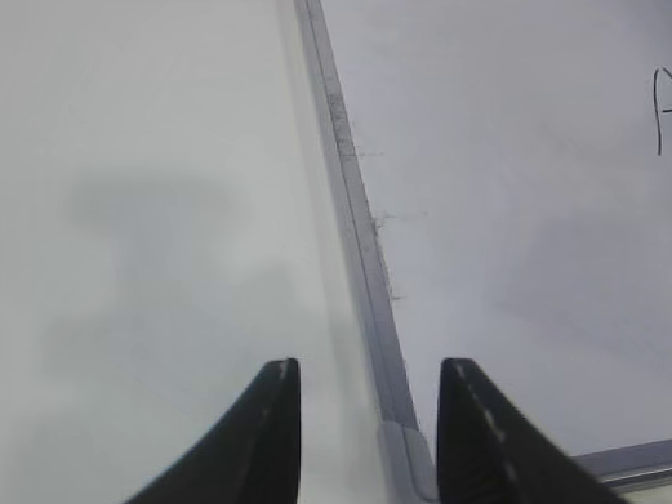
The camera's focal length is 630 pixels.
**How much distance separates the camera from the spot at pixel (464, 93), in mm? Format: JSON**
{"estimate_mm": 425}

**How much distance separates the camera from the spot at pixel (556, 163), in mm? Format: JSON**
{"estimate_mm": 392}

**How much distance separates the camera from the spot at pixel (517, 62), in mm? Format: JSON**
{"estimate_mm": 441}

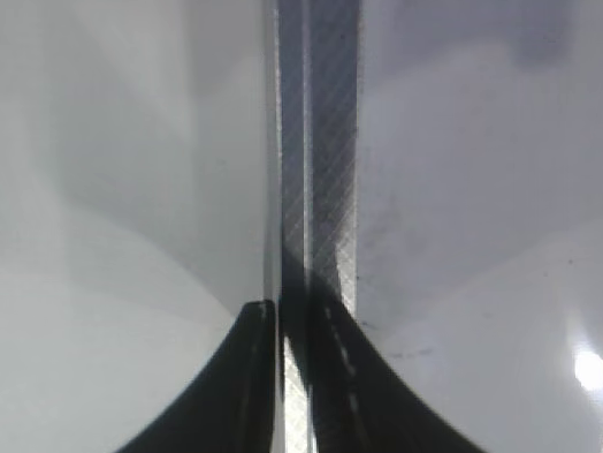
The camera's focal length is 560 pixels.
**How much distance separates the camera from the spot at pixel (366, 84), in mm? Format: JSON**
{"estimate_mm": 107}

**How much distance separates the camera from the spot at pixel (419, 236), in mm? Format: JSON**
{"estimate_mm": 120}

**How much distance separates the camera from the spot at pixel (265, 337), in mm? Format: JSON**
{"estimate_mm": 100}

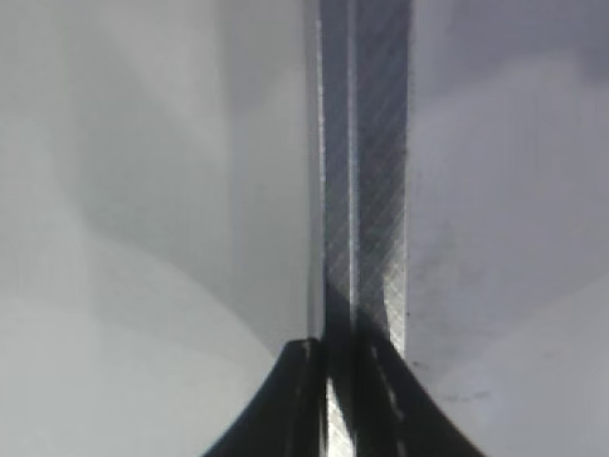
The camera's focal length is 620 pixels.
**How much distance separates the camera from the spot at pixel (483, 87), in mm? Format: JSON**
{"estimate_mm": 108}

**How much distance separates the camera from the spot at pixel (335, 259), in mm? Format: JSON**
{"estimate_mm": 116}

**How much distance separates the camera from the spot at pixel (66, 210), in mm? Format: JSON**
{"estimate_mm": 120}

